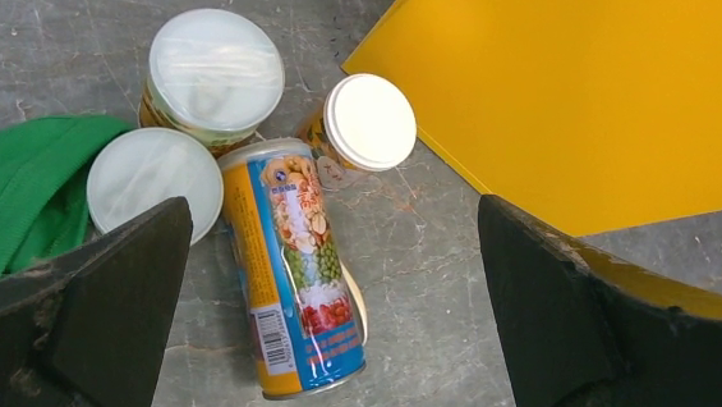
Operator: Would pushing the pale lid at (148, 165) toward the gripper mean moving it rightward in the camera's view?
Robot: yes
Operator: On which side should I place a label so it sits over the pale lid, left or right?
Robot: left
